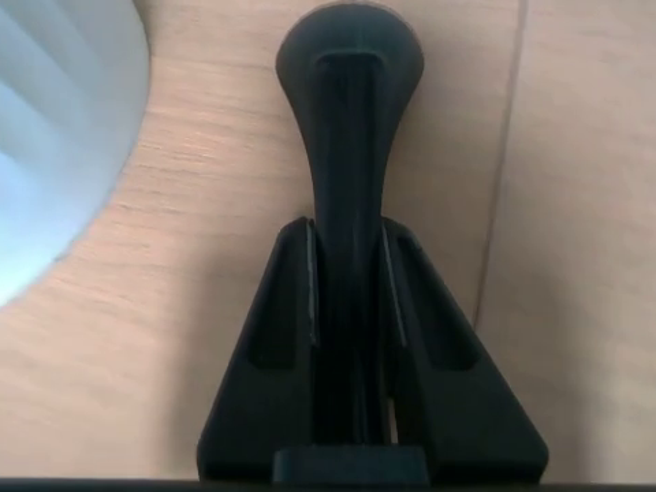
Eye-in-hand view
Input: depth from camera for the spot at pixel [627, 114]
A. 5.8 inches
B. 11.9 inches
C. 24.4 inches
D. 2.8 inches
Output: A
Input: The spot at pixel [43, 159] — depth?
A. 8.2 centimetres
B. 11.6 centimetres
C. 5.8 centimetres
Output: B
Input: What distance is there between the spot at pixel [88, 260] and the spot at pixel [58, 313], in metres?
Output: 0.019 metres
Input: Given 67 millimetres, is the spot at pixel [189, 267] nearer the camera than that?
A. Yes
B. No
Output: B
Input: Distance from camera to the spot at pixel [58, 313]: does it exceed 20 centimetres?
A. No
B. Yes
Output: A
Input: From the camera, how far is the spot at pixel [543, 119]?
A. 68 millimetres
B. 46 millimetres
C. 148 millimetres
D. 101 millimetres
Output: C
